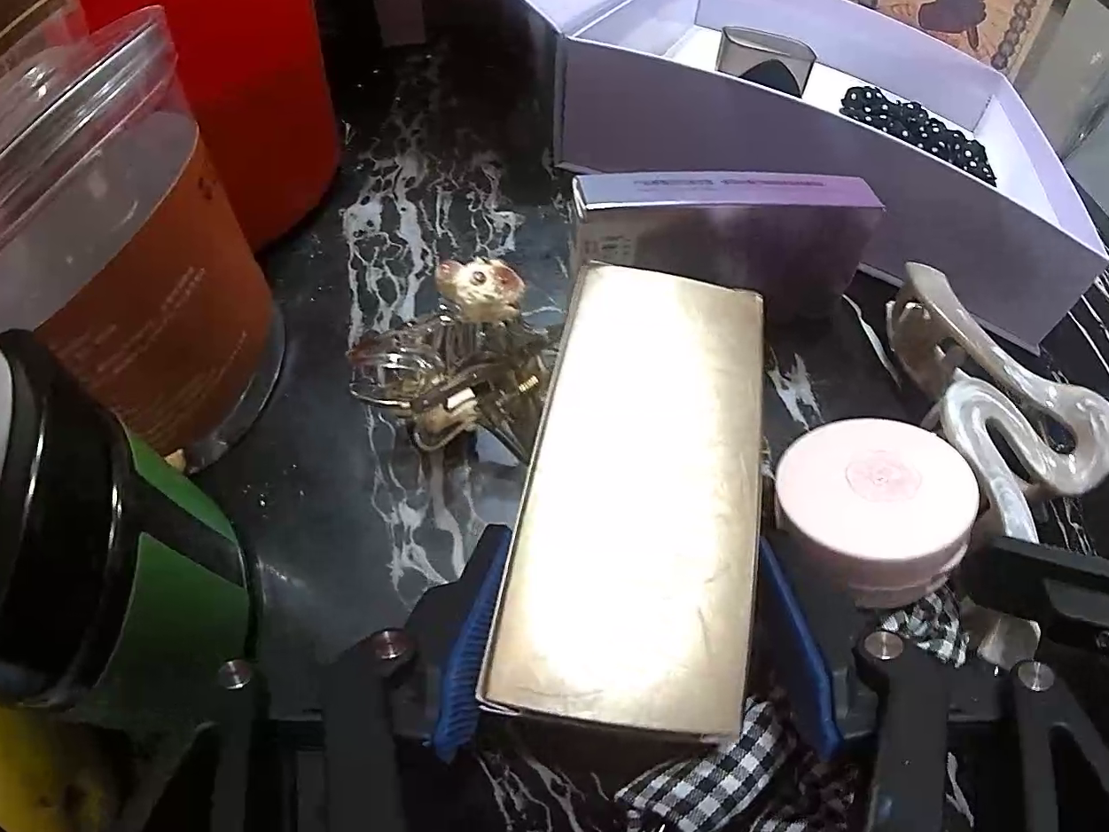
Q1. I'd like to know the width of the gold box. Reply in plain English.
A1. About 4.3 centimetres.

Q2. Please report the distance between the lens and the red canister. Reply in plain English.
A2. Its depth is about 9.8 centimetres.

